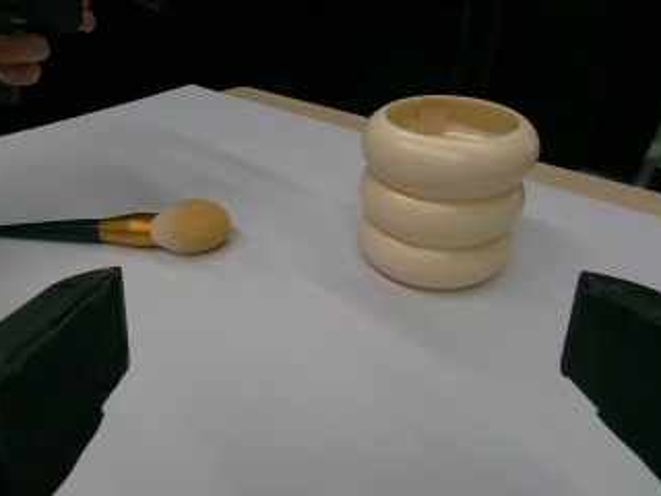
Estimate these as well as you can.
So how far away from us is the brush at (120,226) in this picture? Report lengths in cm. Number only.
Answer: 31.9
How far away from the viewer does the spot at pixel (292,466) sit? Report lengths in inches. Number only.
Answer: 7.6
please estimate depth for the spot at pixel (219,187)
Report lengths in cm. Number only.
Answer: 40.7
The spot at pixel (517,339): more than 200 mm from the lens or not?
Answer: Yes
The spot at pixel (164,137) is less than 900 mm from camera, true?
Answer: Yes
